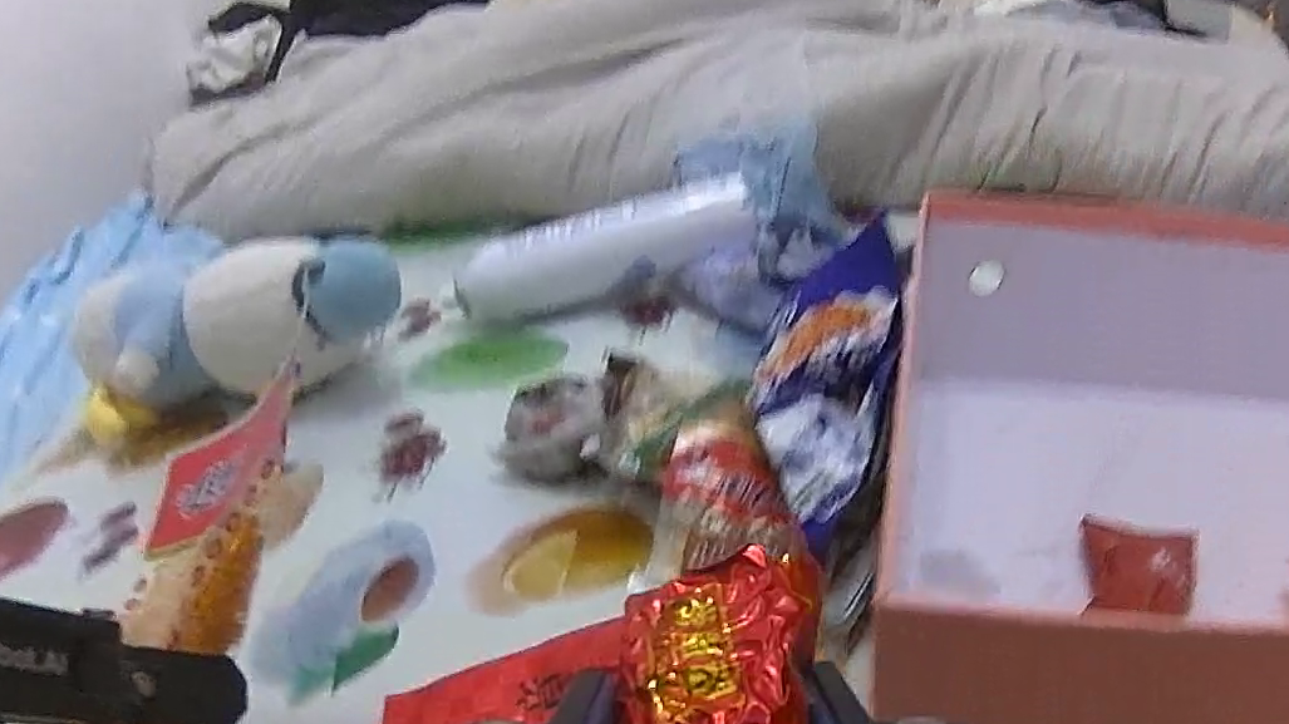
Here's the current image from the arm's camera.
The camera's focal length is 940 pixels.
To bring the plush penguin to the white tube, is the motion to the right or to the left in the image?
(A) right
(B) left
A
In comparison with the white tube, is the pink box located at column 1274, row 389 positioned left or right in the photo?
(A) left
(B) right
B
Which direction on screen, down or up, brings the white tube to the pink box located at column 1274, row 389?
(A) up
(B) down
B
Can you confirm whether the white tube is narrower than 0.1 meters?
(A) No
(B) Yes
B
